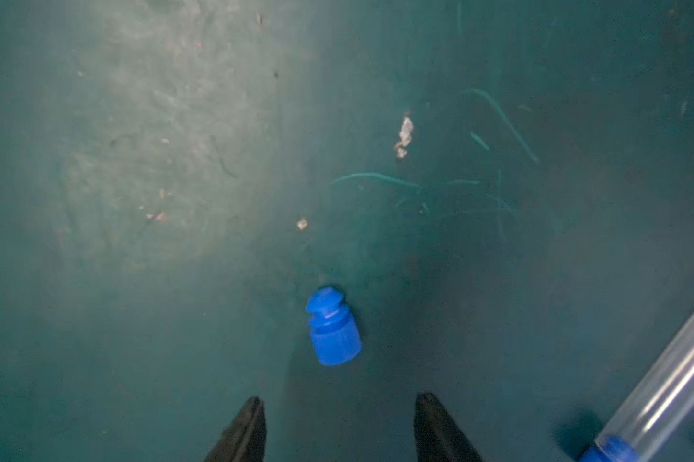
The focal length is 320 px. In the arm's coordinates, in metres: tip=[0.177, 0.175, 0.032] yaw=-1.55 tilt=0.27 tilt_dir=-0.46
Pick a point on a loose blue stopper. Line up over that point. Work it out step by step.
Loose blue stopper: at (333, 329)
Spot straight below the gripper: (327, 365)
Offset right in the picture ≈ 0.001 m
Offset up in the picture ≈ 0.017 m
Picture right, in the arm's axes = (cos(yaw), sin(yaw)) = (cos(-1.55), sin(-1.55)) = (0.021, -1.000)
Picture up, in the arm's axes = (-sin(yaw), cos(yaw)) = (1.000, 0.021)
Move = offset right · picture right + offset up · picture up = 0.001 · (0.021, -1.000) + 0.017 · (1.000, 0.021) = (0.017, -0.001) m
Target = tip + move = (0.177, 0.175) + (0.017, -0.001) = (0.194, 0.174) m
Distance to move = √(0.017² + (-0.001)²) = 0.017 m
Lined up already (within 0.02 m)? 0.017 < 0.02, so yes
